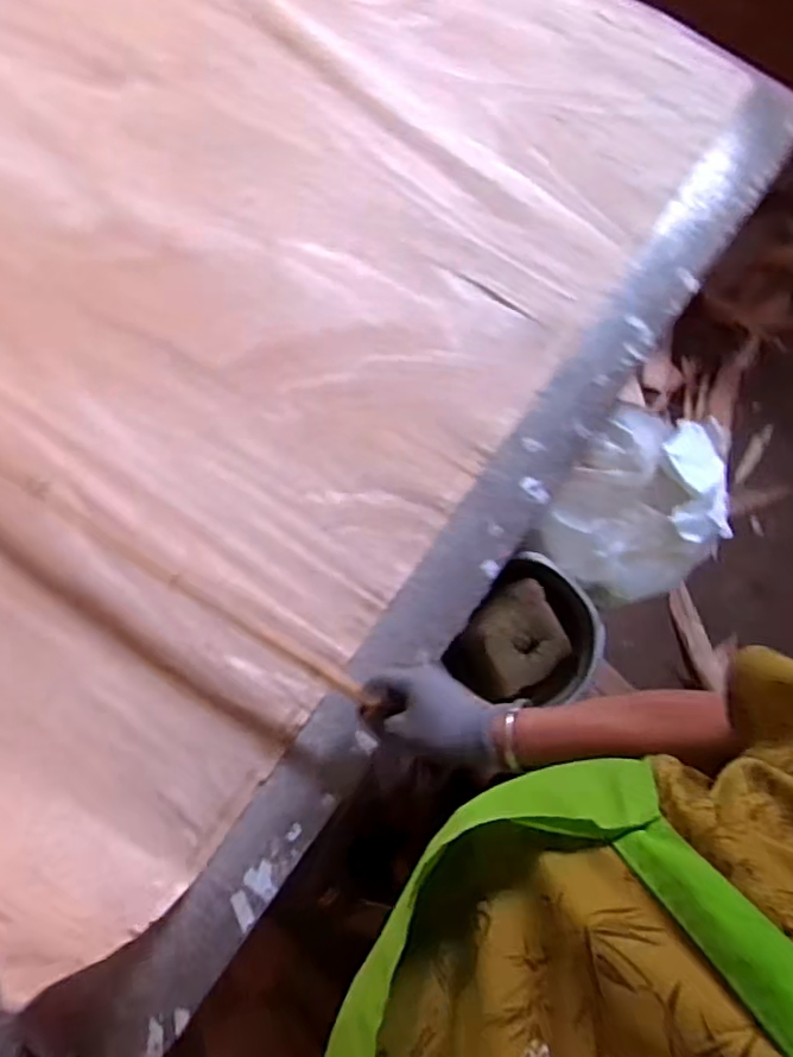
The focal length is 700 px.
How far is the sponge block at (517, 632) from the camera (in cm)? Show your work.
Edges: (470, 666), (559, 621)
True size ≈ 10.8 cm
Size in the image = √((559 − 470)² + (666 − 621)²) = 100 px
Distance = focal length × true size ÷ size in the image = 700 × 10.8 ÷ 100 = 75.6 cm
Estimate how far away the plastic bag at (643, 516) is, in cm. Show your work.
Edges: (627, 403), (627, 605)
True size ≈ 22.9 cm
Size in the image = 605 − 403 = 202 px
Distance = focal length × true size ÷ size in the image = 700 × 22.9 ÷ 202 = 79.4 cm
